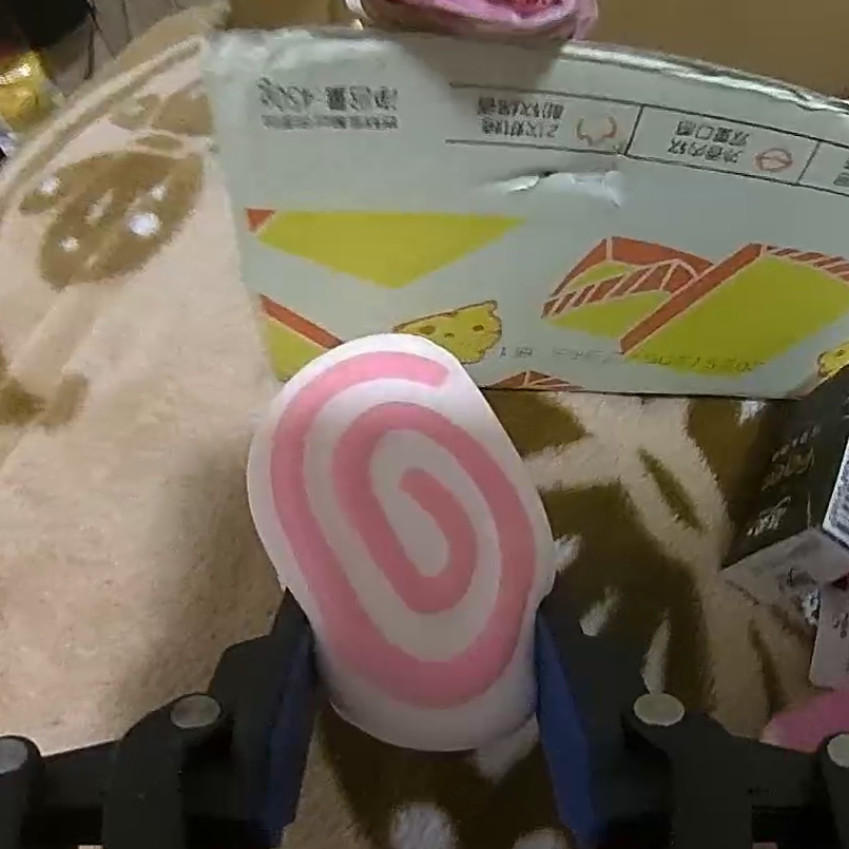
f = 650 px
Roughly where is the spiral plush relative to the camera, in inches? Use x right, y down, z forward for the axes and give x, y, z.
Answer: (-0.1, 0.8, 4.3)
